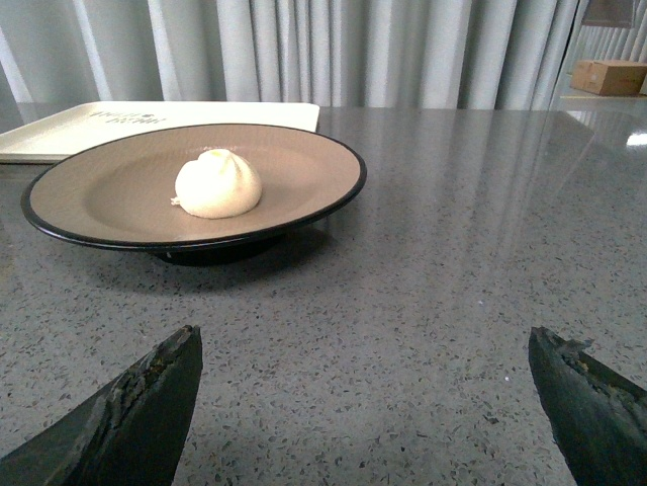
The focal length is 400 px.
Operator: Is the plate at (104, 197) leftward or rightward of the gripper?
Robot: left
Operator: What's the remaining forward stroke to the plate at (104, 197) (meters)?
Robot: 0.187
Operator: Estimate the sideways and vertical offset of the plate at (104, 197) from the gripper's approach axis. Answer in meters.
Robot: left by 0.164; down by 0.042
